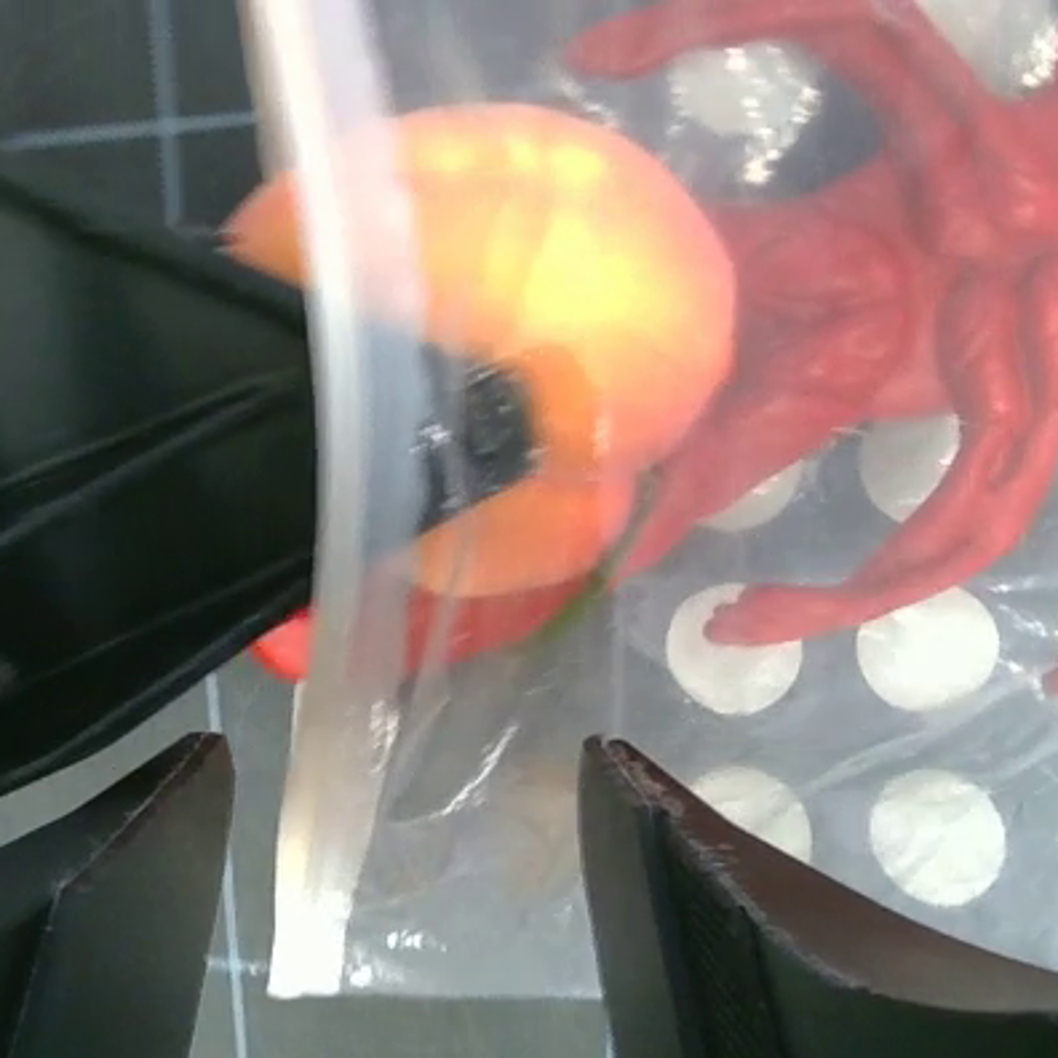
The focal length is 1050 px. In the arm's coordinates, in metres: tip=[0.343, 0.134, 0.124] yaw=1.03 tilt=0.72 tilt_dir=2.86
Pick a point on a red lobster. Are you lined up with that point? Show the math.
Red lobster: at (1035, 247)
Where the gripper would land if lowered straight down: (505, 634)
Gap right in the image ≈ 0.106 m
Gap up in the image ≈ 0.086 m
Image right, in the arm's axes = (cos(yaw), sin(yaw)) = (cos(1.03), sin(1.03)) = (0.515, 0.857)
Image up, in the arm's axes = (-sin(yaw), cos(yaw)) = (-0.857, 0.515)
Move = gap right × image right + gap up × image up = 0.106 × (0.515, 0.857) + 0.086 × (-0.857, 0.515) = (-0.019, 0.135) m
New position = tip + move = (0.343, 0.134) + (-0.019, 0.135) = (0.324, 0.269) m
Distance to move = √((-0.019)² + 0.135²) = 0.136 m
Lined up (within 0.02 m)? 0.136 ≥ 0.02, so no
